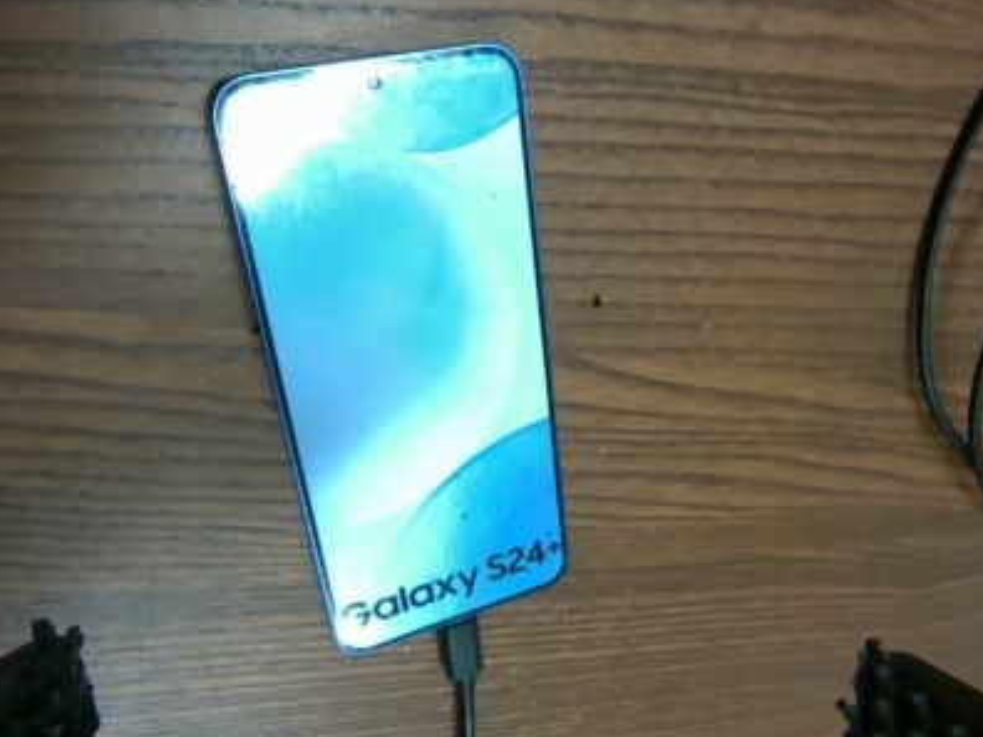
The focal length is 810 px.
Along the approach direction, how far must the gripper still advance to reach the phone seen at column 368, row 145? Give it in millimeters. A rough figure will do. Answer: 127 millimeters.
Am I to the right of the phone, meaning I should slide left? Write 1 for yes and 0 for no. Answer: 1
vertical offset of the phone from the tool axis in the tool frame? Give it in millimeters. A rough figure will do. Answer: Up 42 millimeters.
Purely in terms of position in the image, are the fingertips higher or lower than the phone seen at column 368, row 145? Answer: Lower.
